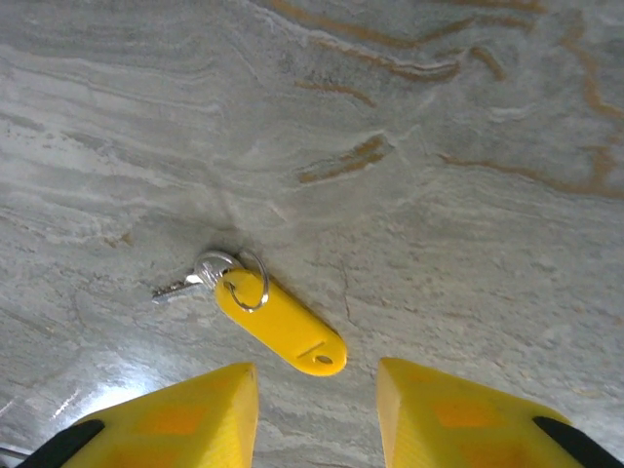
Holding the camera still, in which sideways direction must the silver key be moved to be centred in the image?
Answer: right
Horizontally speaking, would a leftward step take the gripper away from the yellow plastic tag?
Answer: No
